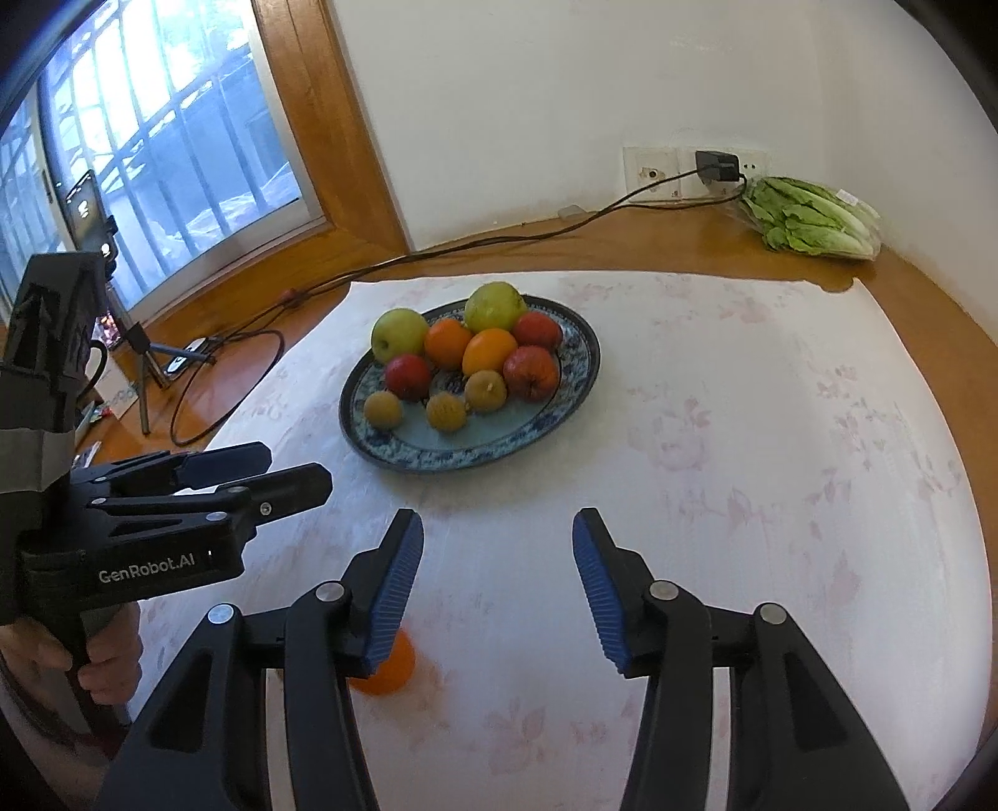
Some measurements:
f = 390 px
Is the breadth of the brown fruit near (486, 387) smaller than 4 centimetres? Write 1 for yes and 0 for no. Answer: 1
